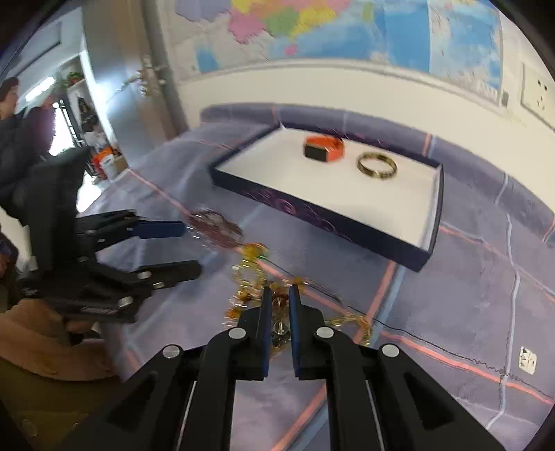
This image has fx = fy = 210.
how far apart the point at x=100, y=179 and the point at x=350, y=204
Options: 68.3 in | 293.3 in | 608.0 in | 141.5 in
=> 141.5 in
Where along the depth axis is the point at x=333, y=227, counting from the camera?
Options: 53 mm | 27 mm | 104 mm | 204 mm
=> 204 mm
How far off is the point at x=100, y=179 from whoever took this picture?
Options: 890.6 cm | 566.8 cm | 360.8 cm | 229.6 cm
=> 229.6 cm
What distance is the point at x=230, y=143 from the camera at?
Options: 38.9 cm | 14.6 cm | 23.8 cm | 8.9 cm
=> 38.9 cm
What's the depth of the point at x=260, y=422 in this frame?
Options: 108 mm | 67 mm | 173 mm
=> 108 mm
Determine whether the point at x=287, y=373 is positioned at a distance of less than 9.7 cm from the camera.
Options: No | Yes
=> No
